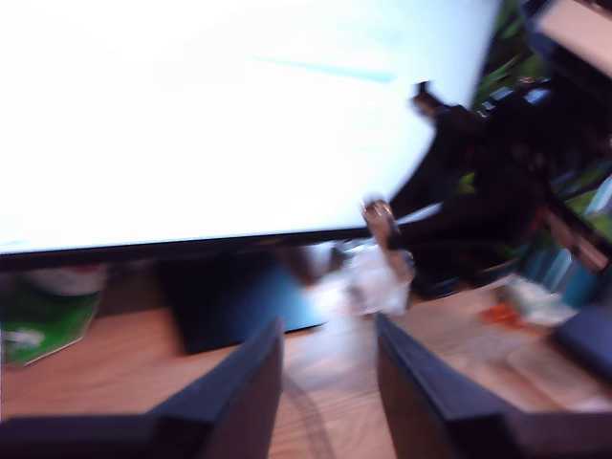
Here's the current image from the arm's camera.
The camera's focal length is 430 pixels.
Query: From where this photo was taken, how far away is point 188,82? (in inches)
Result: 15 in
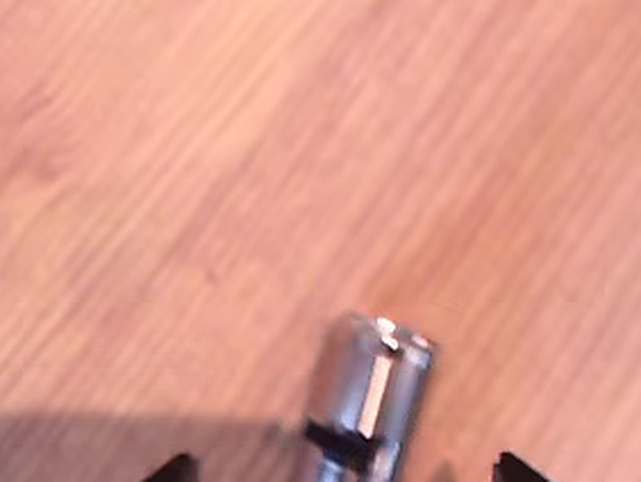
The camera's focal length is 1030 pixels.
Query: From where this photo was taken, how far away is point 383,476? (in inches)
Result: 6 in
